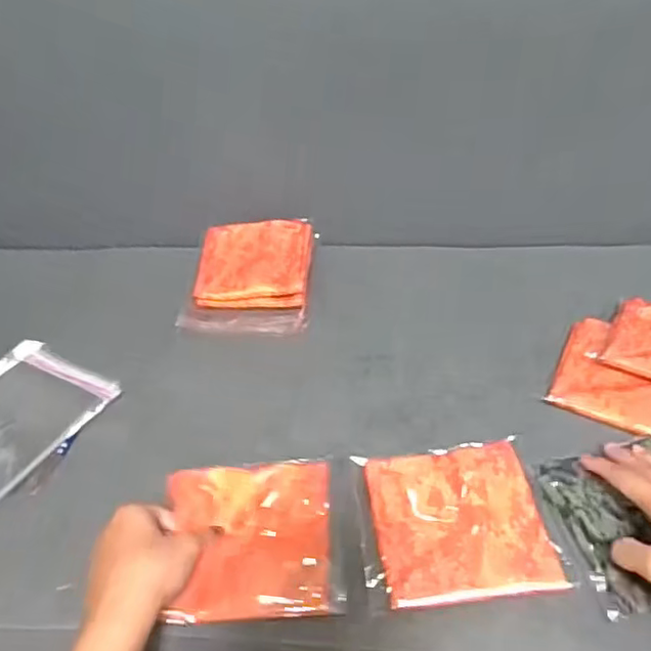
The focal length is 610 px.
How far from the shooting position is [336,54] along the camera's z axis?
2.534 ft

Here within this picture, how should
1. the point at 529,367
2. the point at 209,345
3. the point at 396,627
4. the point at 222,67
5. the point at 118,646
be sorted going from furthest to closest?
the point at 222,67 → the point at 209,345 → the point at 529,367 → the point at 396,627 → the point at 118,646

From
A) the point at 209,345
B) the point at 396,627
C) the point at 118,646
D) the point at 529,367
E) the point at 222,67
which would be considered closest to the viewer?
the point at 118,646

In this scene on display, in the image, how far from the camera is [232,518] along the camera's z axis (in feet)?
1.536

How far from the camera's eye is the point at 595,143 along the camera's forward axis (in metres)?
0.680

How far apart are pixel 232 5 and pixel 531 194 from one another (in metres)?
0.423

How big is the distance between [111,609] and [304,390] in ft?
0.940

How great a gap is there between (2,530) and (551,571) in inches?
16.82

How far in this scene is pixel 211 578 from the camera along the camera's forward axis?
436 mm

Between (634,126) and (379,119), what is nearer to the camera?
(634,126)

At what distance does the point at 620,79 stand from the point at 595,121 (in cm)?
4.8

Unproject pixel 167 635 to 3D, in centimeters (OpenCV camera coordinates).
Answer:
(-11.2, 21.8, 42.9)

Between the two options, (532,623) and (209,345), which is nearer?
(532,623)

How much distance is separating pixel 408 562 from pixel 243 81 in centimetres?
58.7

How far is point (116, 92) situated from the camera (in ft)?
2.224

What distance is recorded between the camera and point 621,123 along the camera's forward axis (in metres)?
0.661

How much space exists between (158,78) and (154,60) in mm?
19

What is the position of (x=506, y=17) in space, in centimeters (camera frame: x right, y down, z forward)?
(21.6, -36.8, 72.8)

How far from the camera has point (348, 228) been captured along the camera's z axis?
0.782 meters

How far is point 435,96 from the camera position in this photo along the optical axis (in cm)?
76.8

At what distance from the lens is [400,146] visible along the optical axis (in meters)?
0.780

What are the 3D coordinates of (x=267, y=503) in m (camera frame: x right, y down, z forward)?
(-0.045, 0.139, 0.477)

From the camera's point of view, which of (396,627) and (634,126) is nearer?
(396,627)
